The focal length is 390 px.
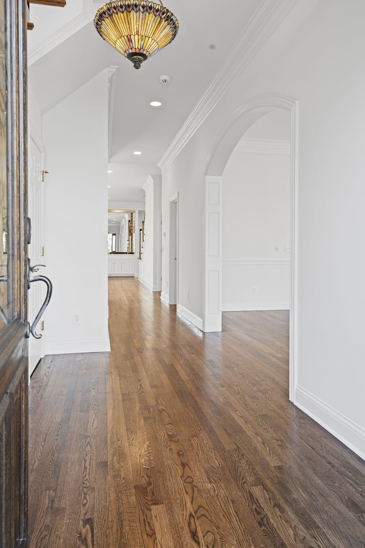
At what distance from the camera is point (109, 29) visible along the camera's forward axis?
2191mm

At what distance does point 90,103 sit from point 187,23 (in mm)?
1330

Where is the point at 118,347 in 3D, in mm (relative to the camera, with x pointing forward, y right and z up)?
(4250, -708, -815)

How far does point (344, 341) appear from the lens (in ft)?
7.10

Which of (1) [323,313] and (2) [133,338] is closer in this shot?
(1) [323,313]

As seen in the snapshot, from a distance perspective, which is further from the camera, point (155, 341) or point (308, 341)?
point (155, 341)

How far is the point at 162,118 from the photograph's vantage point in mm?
5445

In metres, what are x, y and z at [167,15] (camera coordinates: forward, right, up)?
(2.14, -0.08, 1.43)

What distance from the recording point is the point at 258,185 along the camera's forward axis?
21.9 ft

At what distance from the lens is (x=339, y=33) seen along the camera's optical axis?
7.14ft

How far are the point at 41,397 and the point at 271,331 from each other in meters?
3.10

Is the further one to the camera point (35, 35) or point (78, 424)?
point (35, 35)

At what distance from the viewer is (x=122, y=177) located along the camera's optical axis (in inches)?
388

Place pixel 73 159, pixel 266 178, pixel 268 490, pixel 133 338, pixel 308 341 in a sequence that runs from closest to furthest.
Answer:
pixel 268 490 → pixel 308 341 → pixel 73 159 → pixel 133 338 → pixel 266 178

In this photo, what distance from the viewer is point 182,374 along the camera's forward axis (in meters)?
3.31

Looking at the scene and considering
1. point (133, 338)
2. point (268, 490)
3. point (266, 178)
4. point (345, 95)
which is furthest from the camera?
point (266, 178)

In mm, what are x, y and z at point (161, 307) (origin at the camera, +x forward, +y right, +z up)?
(7320, -396, -634)

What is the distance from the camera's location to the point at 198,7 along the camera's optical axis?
293cm

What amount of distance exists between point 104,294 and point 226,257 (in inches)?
119

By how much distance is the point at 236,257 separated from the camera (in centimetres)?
667

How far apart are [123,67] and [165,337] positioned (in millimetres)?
3033

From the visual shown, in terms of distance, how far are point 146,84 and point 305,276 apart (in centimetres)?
301

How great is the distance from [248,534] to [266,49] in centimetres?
323
